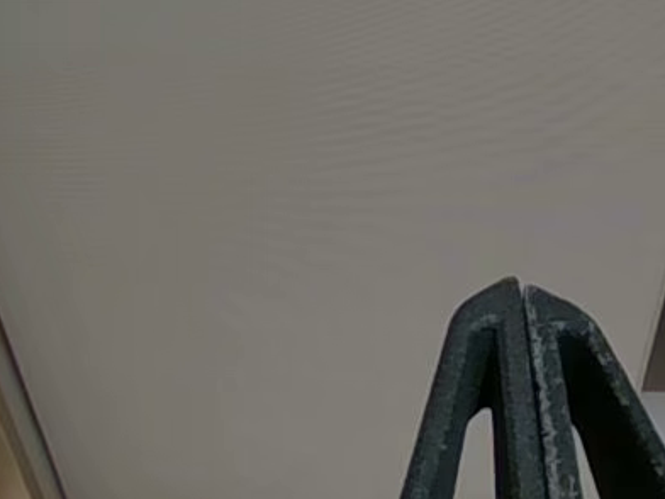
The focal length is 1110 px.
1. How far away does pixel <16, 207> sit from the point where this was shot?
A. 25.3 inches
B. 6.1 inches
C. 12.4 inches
A
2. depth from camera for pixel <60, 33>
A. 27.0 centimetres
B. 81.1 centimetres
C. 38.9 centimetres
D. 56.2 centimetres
D
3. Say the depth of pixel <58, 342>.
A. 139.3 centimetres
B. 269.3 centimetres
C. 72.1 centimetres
C
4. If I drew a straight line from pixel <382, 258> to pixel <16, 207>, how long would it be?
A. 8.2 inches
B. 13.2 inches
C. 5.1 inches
A
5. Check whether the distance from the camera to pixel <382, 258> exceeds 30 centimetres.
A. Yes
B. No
A
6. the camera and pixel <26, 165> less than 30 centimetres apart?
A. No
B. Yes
A
